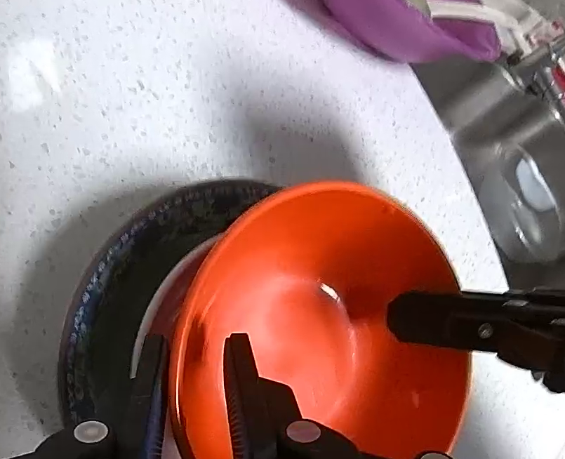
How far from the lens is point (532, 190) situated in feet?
3.430

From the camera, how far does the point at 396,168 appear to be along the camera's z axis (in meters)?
0.312

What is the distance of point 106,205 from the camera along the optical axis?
194mm

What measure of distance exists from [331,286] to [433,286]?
4.6 centimetres

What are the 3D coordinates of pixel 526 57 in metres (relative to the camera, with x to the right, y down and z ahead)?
(0.554, -0.373, 0.794)

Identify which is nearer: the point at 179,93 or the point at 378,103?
the point at 179,93

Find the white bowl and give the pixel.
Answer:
(163, 295)

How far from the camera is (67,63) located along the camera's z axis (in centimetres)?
20.6

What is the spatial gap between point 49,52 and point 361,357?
0.230 meters

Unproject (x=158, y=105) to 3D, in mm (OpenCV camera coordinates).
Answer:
(-67, -70, 227)

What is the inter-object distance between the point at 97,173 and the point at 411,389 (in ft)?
0.595

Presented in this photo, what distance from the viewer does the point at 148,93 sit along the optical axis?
0.227 m

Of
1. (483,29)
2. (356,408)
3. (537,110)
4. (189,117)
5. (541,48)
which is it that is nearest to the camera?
(356,408)

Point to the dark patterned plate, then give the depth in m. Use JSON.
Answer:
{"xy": [104, 302], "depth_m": 0.137}

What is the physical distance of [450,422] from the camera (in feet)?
0.539

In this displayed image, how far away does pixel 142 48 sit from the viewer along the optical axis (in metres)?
0.236

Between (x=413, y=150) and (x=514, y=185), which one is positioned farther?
(x=514, y=185)

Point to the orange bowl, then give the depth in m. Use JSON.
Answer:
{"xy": [321, 351], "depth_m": 0.185}

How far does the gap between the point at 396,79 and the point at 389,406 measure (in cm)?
28.1

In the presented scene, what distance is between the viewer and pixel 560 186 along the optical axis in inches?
40.34
